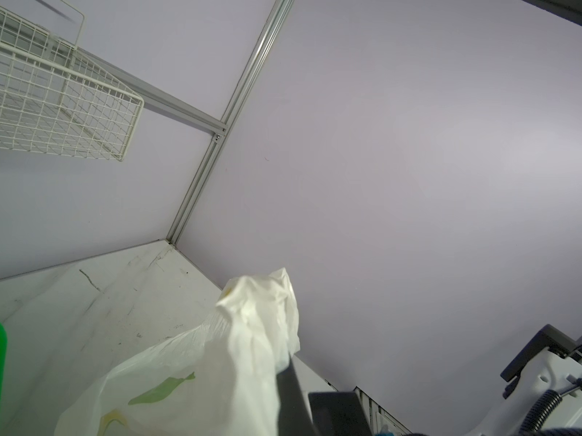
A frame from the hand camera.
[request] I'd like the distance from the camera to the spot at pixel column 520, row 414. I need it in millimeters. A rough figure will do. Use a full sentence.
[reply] In camera coordinates, the spot at pixel column 520, row 414 has a depth of 349 mm.
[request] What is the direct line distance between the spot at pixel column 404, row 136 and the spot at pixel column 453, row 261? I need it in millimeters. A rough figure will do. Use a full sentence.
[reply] distance from the spot at pixel column 404, row 136 to the spot at pixel column 453, row 261 is roughly 316 mm
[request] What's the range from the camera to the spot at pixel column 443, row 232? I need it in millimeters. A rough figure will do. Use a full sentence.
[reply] The spot at pixel column 443, row 232 is at a depth of 642 mm.
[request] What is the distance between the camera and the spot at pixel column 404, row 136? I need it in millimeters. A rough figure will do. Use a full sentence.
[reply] The picture puts the spot at pixel column 404, row 136 at a depth of 641 mm.
